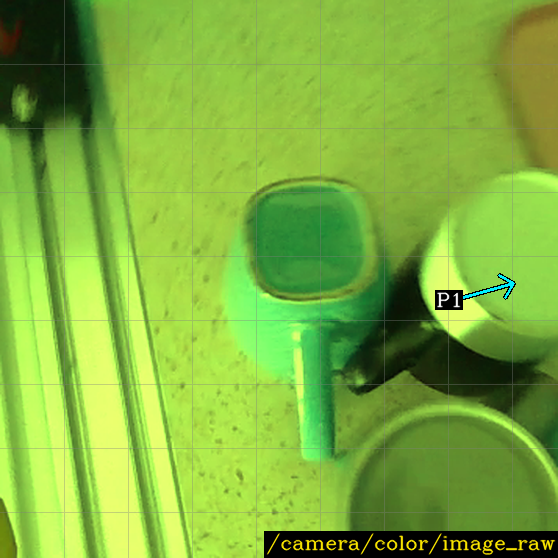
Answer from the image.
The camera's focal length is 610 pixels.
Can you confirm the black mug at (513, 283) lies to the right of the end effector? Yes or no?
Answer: yes
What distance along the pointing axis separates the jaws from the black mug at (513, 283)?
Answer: 13.7 centimetres
